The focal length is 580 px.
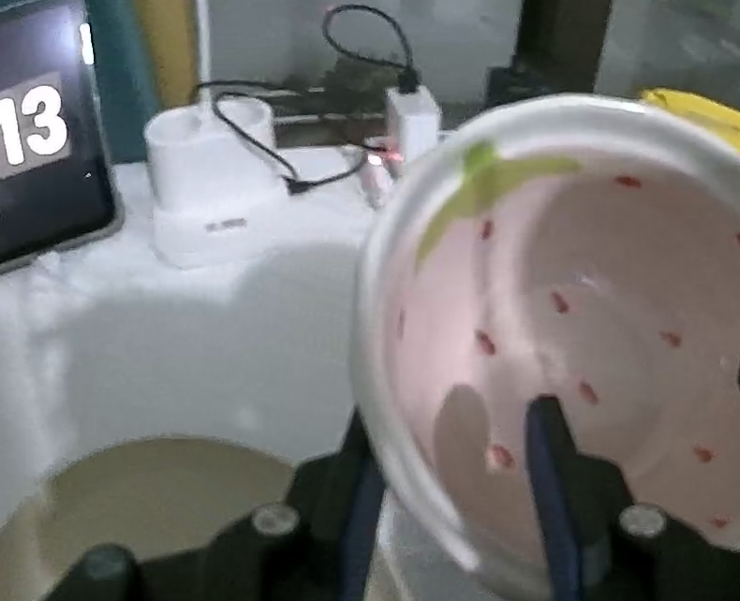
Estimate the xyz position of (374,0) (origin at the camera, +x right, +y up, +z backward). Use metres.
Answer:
(-0.003, 0.293, -0.510)

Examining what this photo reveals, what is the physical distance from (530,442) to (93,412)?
265mm

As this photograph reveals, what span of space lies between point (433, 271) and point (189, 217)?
0.296 meters

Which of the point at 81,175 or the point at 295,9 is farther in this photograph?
the point at 295,9

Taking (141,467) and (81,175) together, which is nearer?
(141,467)

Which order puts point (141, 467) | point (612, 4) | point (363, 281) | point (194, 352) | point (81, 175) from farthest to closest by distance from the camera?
point (612, 4) > point (81, 175) > point (194, 352) > point (141, 467) > point (363, 281)

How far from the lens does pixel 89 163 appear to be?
0.363 m

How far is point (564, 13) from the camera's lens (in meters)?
0.479

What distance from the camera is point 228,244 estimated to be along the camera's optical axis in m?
0.383

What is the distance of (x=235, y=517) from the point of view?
0.239 m

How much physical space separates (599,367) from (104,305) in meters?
0.306

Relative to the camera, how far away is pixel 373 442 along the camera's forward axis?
101 millimetres

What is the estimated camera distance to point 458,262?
0.483 feet

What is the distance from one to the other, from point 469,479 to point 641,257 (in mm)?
82

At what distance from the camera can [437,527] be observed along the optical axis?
93mm

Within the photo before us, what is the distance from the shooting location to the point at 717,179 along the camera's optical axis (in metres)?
0.132

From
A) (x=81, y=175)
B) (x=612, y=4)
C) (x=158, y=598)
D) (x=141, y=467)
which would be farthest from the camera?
(x=612, y=4)

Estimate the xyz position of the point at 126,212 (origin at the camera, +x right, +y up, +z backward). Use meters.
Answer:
(-0.188, 0.064, -0.410)

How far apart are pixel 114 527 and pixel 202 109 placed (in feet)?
0.907

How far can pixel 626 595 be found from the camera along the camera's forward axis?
66mm

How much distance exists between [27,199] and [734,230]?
40.7 cm

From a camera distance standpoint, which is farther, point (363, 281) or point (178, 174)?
point (178, 174)

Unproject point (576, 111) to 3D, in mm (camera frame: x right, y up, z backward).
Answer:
(52, 49, -136)
